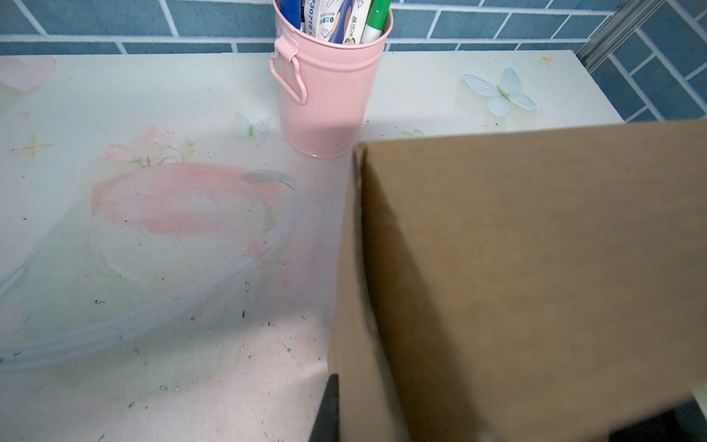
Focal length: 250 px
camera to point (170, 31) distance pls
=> Roughly 29.4 cm.
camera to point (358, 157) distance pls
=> Roughly 6.1 cm.
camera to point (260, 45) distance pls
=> Roughly 33.0 cm.
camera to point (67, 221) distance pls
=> Roughly 21.9 cm.
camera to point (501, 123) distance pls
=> Roughly 36.0 cm.
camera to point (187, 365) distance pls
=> Roughly 19.6 cm.
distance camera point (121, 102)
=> Roughly 26.9 cm.
